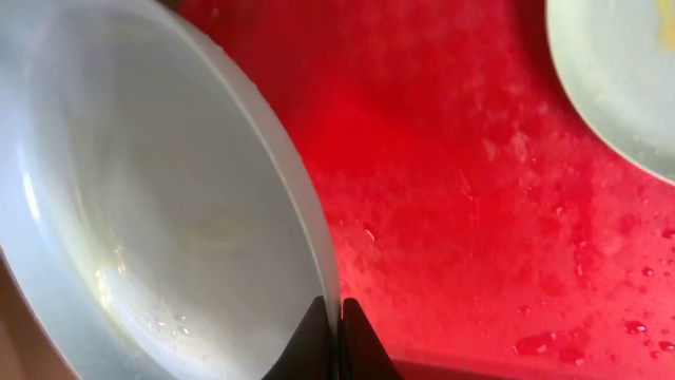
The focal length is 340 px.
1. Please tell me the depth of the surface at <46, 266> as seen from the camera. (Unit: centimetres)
13.9 centimetres
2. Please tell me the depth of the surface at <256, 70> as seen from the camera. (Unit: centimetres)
25.0 centimetres
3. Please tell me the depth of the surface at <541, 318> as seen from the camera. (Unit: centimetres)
19.7 centimetres
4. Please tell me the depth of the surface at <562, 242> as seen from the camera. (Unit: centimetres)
18.4 centimetres
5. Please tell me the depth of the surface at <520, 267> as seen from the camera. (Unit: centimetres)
19.7 centimetres
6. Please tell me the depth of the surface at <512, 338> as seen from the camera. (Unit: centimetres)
20.8 centimetres
